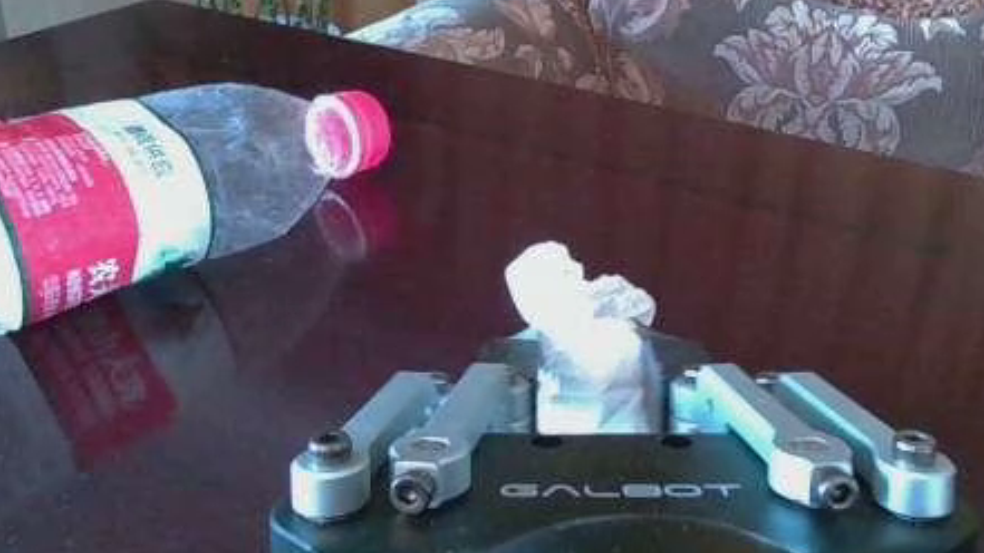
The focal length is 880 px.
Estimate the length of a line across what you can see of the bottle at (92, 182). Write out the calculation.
Real size ≈ 5.7 cm
Edge pixels: (69, 109), (124, 284)
Size in the image = √((124 - 69)² + (284 - 109)²) = 183 px
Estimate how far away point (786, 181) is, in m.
0.360
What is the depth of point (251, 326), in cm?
26.5
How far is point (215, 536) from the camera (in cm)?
19.7
